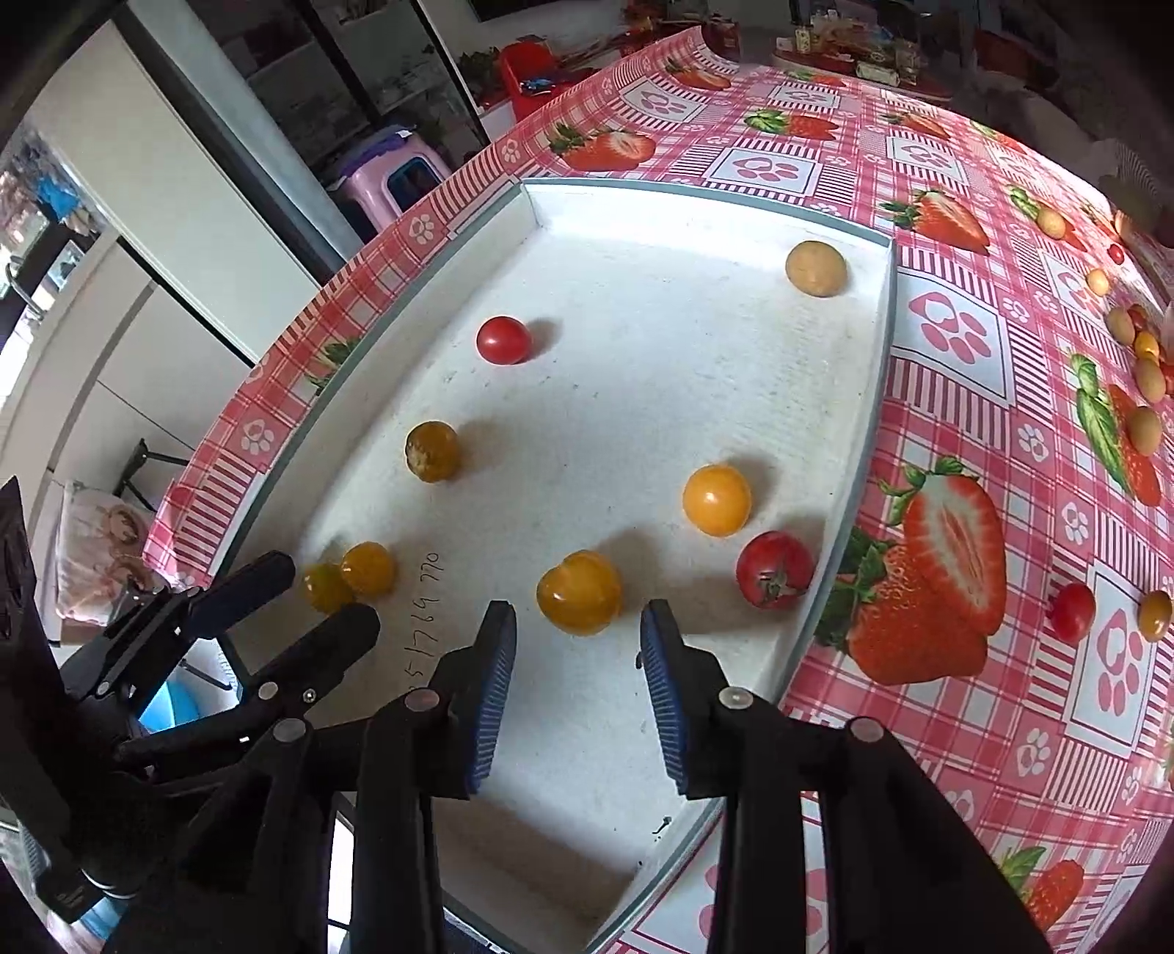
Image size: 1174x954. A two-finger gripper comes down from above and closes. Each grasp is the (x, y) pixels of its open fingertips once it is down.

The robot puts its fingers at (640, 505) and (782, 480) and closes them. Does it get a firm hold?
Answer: Yes

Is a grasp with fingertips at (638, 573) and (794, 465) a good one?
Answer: Yes

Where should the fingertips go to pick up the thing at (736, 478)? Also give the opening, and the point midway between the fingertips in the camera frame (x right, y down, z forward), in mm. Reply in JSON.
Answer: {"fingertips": [[632, 564], [790, 461]], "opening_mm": 64, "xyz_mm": [45, 3, 140]}

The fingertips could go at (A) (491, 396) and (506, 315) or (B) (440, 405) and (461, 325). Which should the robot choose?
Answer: A

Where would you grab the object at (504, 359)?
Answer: [[454, 356], [569, 346]]

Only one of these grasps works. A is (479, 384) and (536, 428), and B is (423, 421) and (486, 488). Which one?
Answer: B

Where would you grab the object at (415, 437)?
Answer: [[393, 483], [494, 446]]

